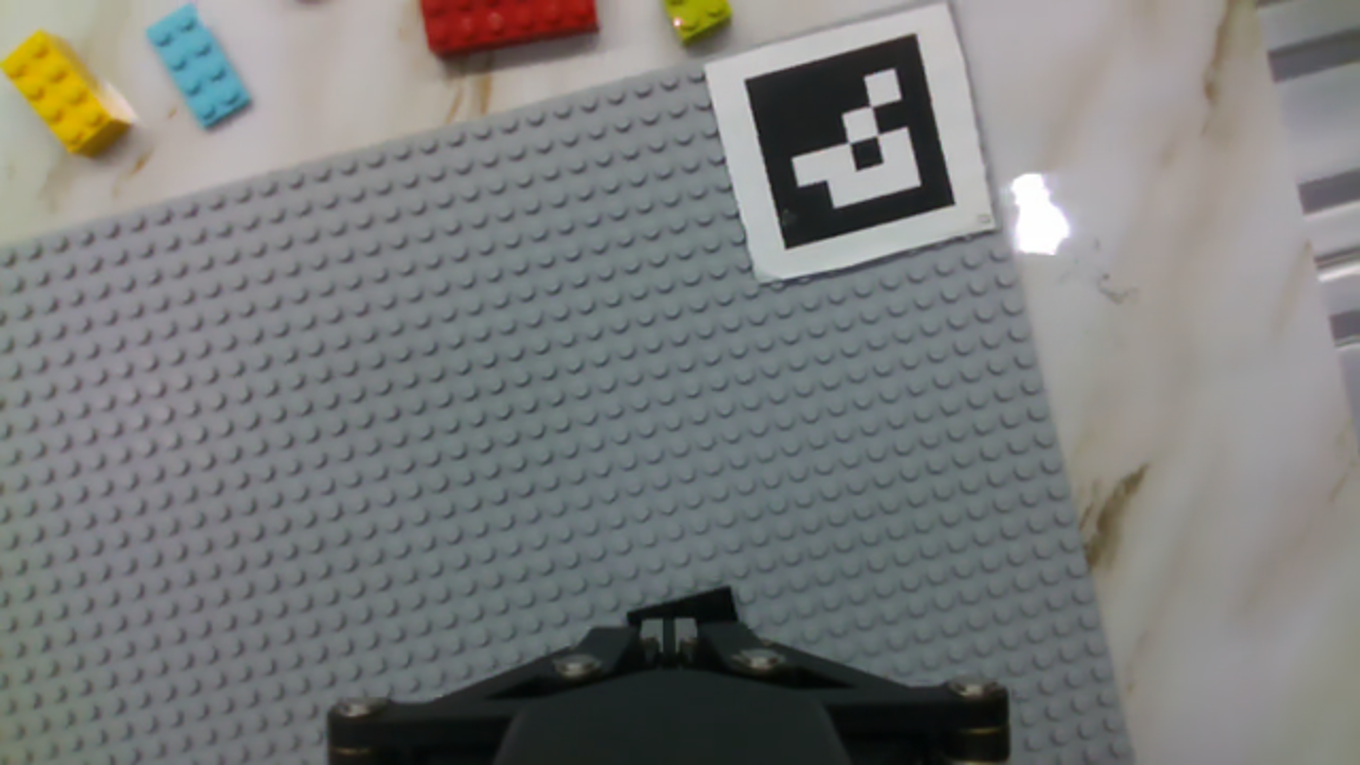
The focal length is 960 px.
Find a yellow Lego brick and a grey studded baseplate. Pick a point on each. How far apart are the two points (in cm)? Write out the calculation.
Yellow Lego brick: pixel (88, 120), depth ≈ 27.1 cm
Grey studded baseplate: pixel (428, 413), depth ≈ 28.4 cm
Offset in the image plane ≈ 12.4 cm
Depth offset = 28.4 - 27.1 = 1.3 cm
Total distance = sqrt(offset in the image plane^2 + depth offset^2) = sqrt(12.4^2 + 1.3^2) = 12.5 cm
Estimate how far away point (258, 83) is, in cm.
28.0
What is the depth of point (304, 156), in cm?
28.1
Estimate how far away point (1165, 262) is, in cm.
28.1
